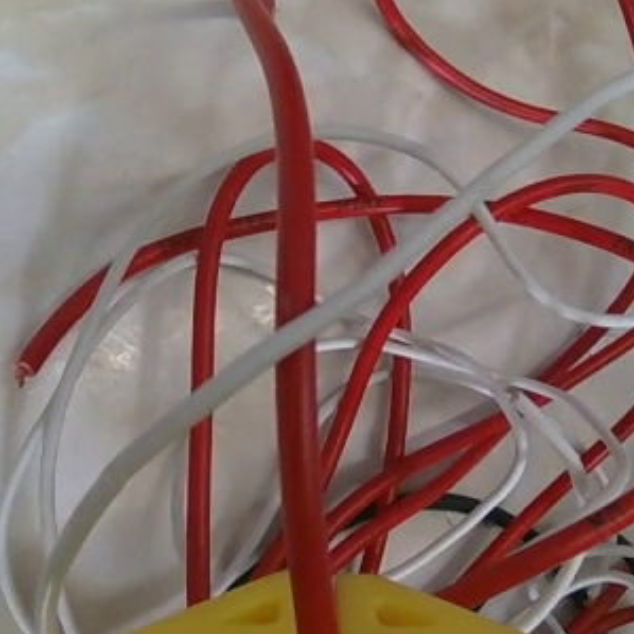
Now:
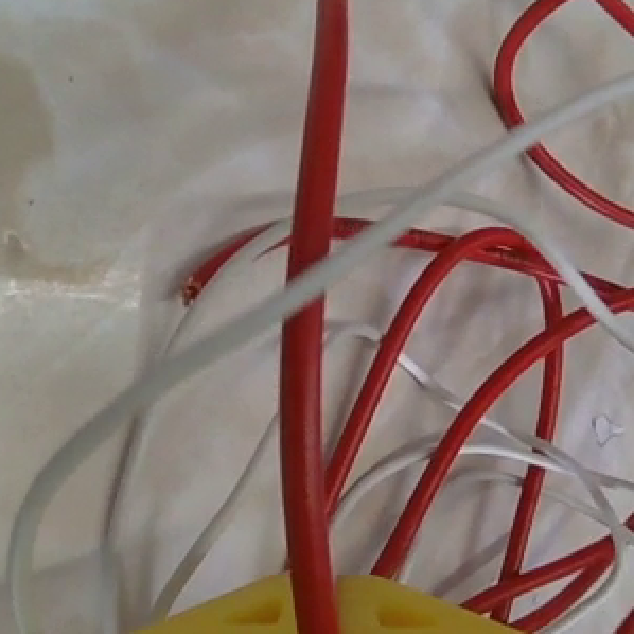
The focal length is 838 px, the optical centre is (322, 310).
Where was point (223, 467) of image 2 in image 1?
[81, 396]
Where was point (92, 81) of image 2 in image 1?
out of view
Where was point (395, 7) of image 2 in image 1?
out of view
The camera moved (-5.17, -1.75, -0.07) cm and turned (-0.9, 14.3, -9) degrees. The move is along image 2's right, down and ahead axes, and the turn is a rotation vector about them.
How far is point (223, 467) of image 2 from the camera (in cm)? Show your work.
In image 1: (81, 396)
Lens distortion: small
Without the rotation = (81, 396) rotated by (0.9, -14.3, 9) degrees = (-178, 331)
Parallax in x = -178 - 223 = -401 px
Pixels from centre = -178 - 322 = -500 px
Depth = (focal length · move right - pixels from centre · move ahead) / parallax = (838 · (-5.17) - (-500) · (-0.07)) / (-401) = (-4332.46 - 35) / (-401) = -4367.46 / (-401) = 10.9 cm
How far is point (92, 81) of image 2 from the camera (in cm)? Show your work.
In image 1: out of view, so can't triangulate
Depth ≈ 9.3 cm
